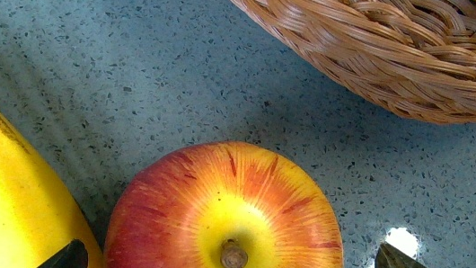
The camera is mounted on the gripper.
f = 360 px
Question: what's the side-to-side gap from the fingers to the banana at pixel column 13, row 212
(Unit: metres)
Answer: 0.068 metres left

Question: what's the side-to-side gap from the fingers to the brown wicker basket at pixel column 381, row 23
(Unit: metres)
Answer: 0.058 metres right

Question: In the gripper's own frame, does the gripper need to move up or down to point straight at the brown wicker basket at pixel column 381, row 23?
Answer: up

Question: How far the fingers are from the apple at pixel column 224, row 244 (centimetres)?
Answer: 0.3 centimetres

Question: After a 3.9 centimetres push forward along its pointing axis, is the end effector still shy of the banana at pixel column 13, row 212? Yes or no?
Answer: no

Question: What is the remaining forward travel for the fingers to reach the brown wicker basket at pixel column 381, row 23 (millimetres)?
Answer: 62 millimetres

